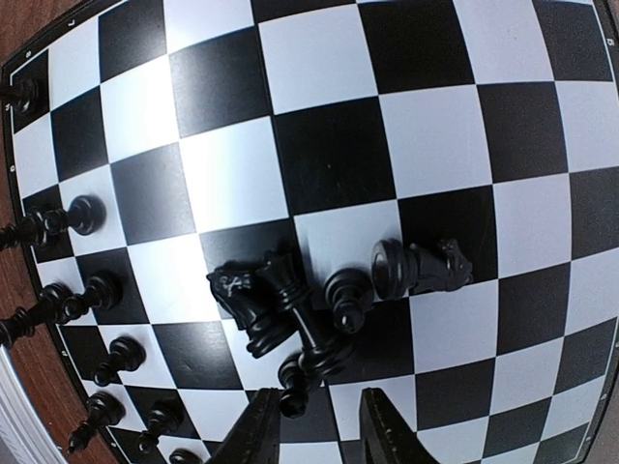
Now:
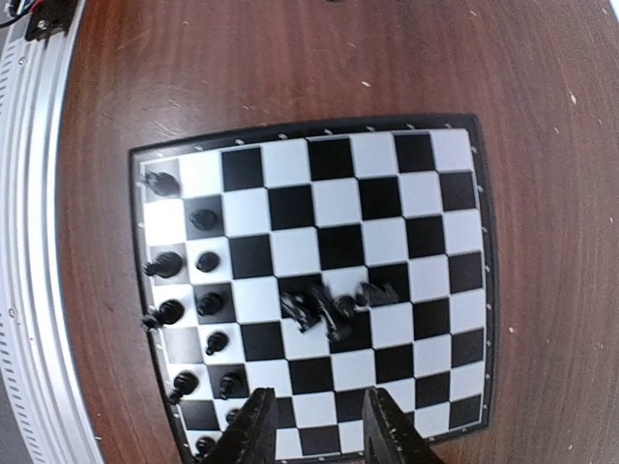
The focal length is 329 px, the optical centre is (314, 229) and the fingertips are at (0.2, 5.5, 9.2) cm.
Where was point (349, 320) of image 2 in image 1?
[357, 328]
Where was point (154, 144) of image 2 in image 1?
[27, 43]
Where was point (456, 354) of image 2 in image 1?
[566, 370]
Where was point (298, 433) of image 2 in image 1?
out of view
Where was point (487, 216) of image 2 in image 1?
out of view
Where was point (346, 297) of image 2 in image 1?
[354, 274]
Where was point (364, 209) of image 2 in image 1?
[381, 68]
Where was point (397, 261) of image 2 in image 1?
[467, 187]
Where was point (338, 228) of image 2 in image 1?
[323, 114]
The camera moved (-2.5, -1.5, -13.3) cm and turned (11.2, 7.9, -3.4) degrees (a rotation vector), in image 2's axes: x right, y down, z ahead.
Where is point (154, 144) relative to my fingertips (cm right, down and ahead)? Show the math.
Same point in image 1: (27, 43)
Lens distortion: too large to triangulate
Depth ≈ 22.7 cm
Right of the camera ≈ -12.3 cm
Down from the camera ≈ -6.6 cm
Offset = (right, down, depth) - fingertips = (-12.3, -6.6, 22.7) - (0.2, 5.5, 9.2) = (-12.5, -12.1, 13.5) cm
Would closing now pinch that exact spot? no
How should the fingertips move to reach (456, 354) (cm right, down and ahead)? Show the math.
Same point in image 1: (566, 370)
Lens distortion: too large to triangulate
Depth ≈ 23.3 cm
Right of the camera ≈ 11.3 cm
Down from the camera ≈ 10.0 cm
Offset = (right, down, depth) - fingertips = (11.3, 10.0, 23.3) - (0.2, 5.5, 9.2) = (11.1, 4.5, 14.1) cm
Would closing now pinch that exact spot? no
